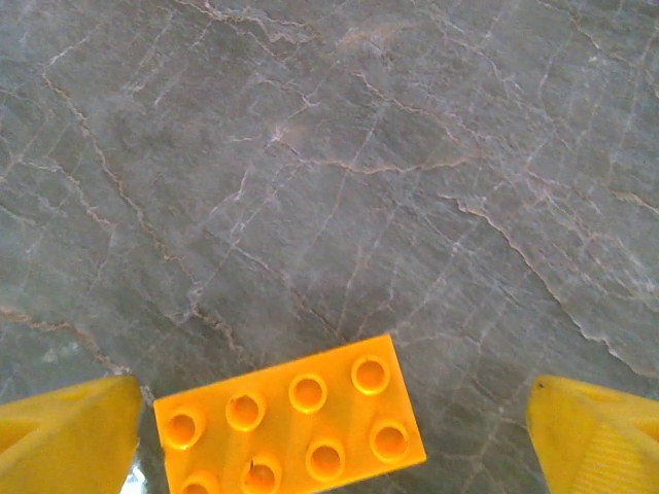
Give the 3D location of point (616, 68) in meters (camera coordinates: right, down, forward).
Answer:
(0.090, -0.056, 0.127)

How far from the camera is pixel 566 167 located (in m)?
0.122

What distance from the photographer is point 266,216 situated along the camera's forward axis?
12.1cm

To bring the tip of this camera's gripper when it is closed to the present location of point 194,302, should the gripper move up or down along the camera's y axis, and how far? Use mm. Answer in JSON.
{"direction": "up", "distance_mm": 18}

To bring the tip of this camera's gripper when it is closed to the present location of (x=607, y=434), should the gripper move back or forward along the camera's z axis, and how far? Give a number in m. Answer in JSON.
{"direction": "back", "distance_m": 0.025}

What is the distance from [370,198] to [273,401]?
0.206 ft

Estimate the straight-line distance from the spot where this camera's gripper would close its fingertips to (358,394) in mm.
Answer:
10

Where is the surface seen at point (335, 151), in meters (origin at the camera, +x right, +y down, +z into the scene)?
(0.000, -0.028, 0.124)

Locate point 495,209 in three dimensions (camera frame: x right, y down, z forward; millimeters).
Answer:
(48, -10, 120)

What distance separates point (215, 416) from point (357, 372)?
0.122 ft

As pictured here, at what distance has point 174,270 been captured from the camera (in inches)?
4.67

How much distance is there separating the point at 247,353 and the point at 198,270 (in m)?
0.028

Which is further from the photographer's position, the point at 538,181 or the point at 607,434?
the point at 538,181

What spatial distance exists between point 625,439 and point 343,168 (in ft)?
0.301

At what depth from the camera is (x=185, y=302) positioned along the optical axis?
0.383ft

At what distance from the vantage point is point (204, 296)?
11.7 centimetres

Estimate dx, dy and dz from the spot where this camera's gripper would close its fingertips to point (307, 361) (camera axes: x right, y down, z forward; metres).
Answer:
(-0.007, -0.005, 0.010)

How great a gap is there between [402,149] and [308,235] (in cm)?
3.9

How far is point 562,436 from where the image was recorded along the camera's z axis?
8.0 cm

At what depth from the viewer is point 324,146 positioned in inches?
4.91

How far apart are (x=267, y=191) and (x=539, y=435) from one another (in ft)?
0.310

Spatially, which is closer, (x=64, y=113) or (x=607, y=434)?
(x=607, y=434)

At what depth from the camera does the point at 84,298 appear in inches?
4.63

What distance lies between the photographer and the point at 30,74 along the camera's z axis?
0.434 feet

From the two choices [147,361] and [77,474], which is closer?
[77,474]
